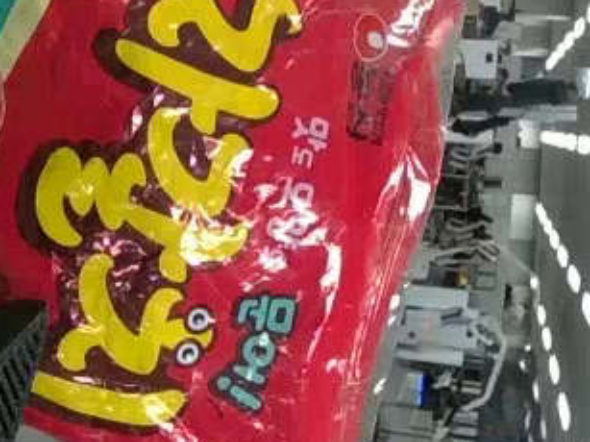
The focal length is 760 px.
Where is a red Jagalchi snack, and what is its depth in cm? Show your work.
Position in the image: (208, 177)
Endpoints: (2, 128), (401, 274)
Size in pixels = √((401 - 2)² + (274 - 128)²) = 425 px
Physical size ≈ 12.0 cm
Distance = focal length × physical size / size in pixels = 760 × 12.0 / 425 = 21.5 cm
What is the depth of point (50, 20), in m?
0.19
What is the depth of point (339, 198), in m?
0.21
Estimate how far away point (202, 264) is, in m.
0.20
